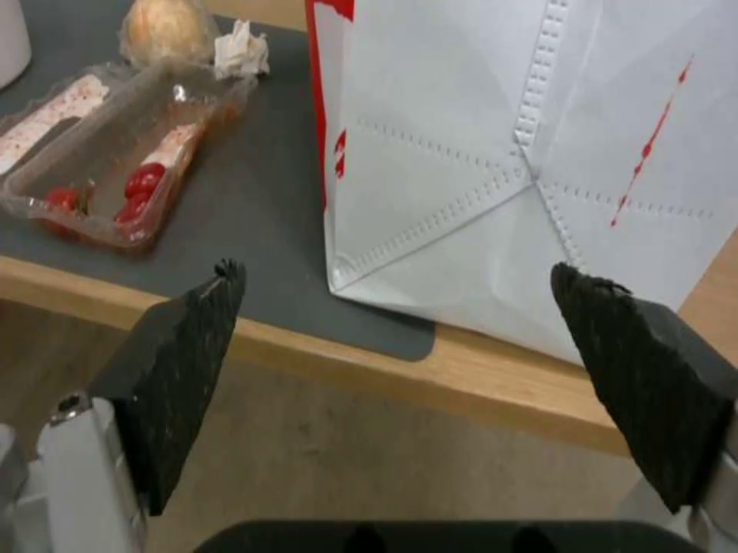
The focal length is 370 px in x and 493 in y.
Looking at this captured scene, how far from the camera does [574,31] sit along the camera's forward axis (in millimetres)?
155

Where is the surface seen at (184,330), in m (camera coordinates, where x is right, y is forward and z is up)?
(-0.044, 0.087, -0.009)

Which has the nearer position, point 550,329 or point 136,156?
point 550,329

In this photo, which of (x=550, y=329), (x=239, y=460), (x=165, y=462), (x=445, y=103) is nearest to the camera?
(x=165, y=462)

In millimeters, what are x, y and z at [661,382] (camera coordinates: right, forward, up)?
(64, 83, -18)

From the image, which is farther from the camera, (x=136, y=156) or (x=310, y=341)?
(x=136, y=156)

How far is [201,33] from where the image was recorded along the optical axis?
1.369 ft

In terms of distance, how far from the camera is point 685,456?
7.7 centimetres

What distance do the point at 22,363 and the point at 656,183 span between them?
142.5 cm

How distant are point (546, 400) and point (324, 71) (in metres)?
0.205

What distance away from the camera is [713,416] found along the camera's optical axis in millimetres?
72

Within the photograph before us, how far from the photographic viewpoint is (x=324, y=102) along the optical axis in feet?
0.723

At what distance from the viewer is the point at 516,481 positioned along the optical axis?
1.041m

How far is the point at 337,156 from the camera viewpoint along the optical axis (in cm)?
21.8

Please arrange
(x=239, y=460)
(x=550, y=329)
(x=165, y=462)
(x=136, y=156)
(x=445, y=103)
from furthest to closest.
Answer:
(x=239, y=460)
(x=136, y=156)
(x=550, y=329)
(x=445, y=103)
(x=165, y=462)

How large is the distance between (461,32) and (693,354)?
132mm

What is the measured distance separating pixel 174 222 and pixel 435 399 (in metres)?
0.224

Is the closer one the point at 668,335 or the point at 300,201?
the point at 668,335

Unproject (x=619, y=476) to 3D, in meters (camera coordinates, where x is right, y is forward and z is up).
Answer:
(0.716, 1.075, -0.434)

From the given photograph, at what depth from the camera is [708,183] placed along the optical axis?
171mm

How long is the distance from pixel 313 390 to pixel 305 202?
0.864 meters

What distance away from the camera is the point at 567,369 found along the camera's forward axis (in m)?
0.252
